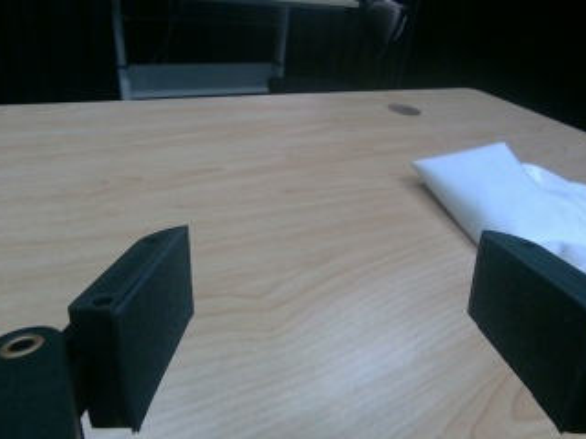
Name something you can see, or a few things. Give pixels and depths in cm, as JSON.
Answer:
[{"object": "garment", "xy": [564, 214], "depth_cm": 29.7}]

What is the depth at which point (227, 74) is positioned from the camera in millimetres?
1930

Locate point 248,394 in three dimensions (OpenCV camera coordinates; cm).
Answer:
(-2.1, 8.1, 18.4)

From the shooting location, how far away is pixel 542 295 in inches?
2.99

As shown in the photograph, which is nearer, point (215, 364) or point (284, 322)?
point (215, 364)

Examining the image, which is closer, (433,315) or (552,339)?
(552,339)

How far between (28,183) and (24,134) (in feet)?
0.325

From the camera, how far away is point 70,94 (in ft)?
6.102

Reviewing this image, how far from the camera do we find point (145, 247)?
3.39 inches

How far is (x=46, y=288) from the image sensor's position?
0.222 metres

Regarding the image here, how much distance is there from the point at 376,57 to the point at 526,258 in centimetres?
158.5

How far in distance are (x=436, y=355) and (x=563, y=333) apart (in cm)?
15.6

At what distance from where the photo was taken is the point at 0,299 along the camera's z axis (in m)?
0.212

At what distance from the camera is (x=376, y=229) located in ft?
1.018

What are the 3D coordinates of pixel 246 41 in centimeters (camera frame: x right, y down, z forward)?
(-23.0, -88.3, 196.2)

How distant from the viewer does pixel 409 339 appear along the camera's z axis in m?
0.222

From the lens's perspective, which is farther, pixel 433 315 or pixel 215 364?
pixel 433 315

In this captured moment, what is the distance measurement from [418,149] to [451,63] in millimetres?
1045
